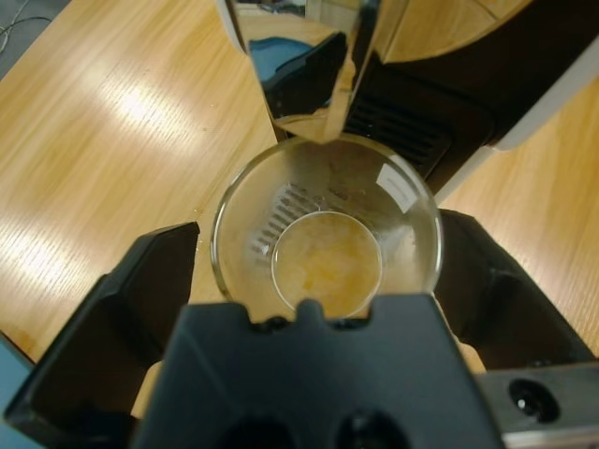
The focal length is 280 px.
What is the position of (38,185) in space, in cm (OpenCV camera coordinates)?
(-22.1, -4.7, 22.6)

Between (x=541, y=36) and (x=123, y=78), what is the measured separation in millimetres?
304

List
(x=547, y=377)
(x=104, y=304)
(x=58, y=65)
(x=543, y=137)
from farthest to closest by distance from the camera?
(x=58, y=65) → (x=543, y=137) → (x=104, y=304) → (x=547, y=377)

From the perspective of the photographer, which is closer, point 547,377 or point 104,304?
point 547,377

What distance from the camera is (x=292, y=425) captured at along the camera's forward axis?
0.041 meters

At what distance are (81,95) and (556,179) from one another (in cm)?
39.2

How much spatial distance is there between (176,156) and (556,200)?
283mm

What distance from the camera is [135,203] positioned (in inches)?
8.47

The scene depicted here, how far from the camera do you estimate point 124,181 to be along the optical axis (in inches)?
8.69

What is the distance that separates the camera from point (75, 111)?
0.241 meters

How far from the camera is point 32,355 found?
192 mm

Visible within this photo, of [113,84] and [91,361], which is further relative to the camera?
[113,84]

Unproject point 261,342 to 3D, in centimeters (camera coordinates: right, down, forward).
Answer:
(-0.8, 1.9, 5.2)

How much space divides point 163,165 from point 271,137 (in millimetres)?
89

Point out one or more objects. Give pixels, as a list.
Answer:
- clear glass [245,218]
- coffee [328,263]

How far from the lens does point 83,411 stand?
6.2cm

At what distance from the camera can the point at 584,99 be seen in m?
0.208

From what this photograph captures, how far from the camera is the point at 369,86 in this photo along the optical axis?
0.084 meters
